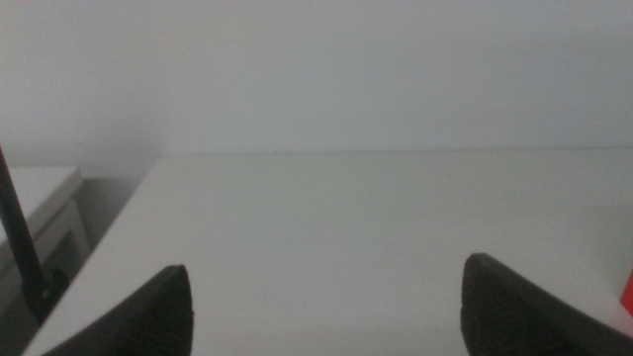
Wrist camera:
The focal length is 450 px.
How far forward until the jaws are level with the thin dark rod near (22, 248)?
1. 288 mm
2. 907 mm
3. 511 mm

1

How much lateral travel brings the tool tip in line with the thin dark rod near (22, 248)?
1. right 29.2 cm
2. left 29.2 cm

2

